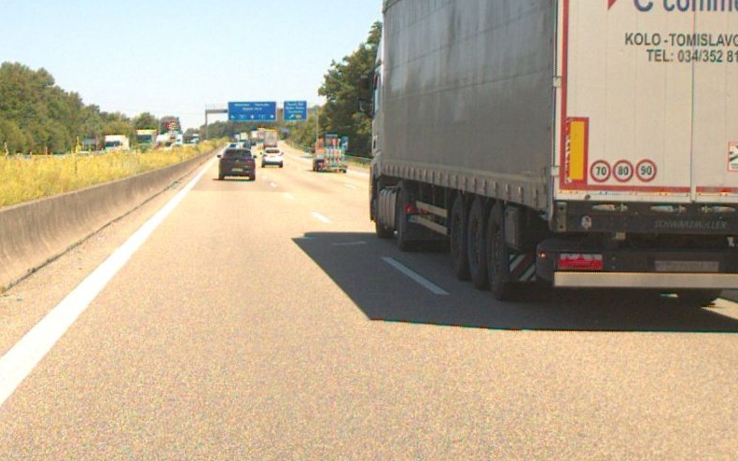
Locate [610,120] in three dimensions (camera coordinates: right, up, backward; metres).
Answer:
(1.98, 0.86, -12.54)

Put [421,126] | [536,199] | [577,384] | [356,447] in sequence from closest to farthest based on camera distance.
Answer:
[356,447] → [577,384] → [536,199] → [421,126]

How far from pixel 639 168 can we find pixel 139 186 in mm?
35206

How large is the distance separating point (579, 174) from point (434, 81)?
881 cm

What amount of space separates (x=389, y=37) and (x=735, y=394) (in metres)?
16.3

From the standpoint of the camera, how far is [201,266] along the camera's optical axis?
21473 mm

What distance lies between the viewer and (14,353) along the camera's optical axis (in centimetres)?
1190

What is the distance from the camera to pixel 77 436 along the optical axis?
8551mm

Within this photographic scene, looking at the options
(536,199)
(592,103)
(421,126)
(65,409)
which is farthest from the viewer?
(421,126)

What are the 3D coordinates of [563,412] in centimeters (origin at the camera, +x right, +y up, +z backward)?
(121, -108, -963)

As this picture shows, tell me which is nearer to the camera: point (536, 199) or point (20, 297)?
point (536, 199)

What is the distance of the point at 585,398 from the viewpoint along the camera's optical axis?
402 inches

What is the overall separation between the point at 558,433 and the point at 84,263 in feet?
45.6

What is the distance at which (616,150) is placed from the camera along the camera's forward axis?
1229 cm

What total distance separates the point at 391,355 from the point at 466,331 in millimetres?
1949

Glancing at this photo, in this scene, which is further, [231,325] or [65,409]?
[231,325]

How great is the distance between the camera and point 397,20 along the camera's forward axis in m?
24.7

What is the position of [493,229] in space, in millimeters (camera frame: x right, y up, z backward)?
(1376, 24, -17016)

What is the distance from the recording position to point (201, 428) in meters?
8.83

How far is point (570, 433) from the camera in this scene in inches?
351

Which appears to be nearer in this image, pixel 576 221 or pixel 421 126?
pixel 576 221

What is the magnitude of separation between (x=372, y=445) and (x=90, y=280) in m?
11.3

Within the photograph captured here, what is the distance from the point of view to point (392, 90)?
85.5ft
